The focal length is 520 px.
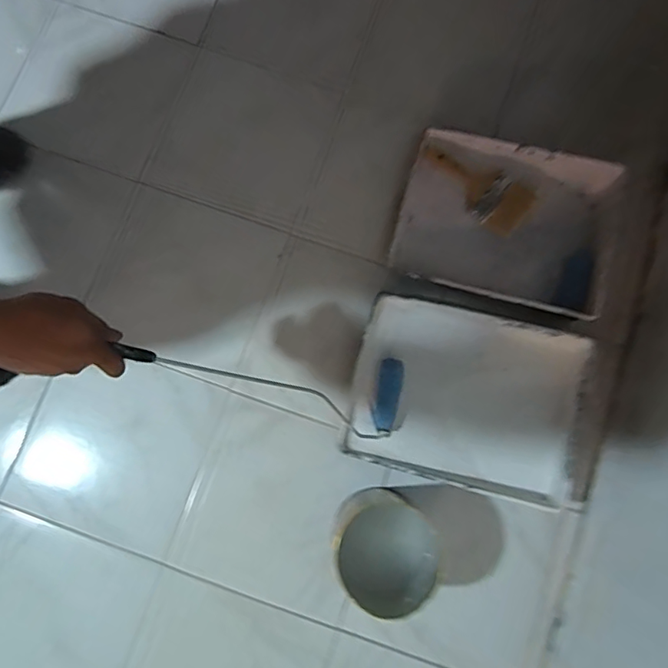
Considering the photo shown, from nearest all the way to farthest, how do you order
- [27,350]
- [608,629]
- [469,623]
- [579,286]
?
[27,350], [608,629], [469,623], [579,286]

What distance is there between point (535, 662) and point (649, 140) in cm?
95.5

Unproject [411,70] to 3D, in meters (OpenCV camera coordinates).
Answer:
(0.156, -0.533, 1.042)

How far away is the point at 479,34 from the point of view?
1.03 m

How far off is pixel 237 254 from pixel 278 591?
1.922ft

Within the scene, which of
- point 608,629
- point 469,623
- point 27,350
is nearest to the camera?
point 27,350

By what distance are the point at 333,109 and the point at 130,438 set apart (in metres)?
0.74

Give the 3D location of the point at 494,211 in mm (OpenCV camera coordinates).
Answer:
(292, -222, 936)

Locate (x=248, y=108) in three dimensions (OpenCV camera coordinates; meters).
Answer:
(-0.170, -0.448, 1.025)

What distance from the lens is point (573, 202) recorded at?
0.99 metres

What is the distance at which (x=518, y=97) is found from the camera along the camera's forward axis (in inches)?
39.92

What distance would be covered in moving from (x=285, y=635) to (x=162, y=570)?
0.752ft

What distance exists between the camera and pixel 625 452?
0.85m

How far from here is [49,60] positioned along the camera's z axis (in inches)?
41.14

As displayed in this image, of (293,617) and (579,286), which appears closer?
(293,617)

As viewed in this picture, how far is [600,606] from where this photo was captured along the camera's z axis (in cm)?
77.4

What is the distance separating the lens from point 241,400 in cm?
90.9

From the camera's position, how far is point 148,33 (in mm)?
1038

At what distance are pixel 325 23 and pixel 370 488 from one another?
0.93m

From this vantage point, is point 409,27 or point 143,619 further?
point 409,27

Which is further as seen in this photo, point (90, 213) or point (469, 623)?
point (90, 213)

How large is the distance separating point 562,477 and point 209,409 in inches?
23.97

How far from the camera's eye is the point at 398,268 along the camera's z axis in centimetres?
90.8
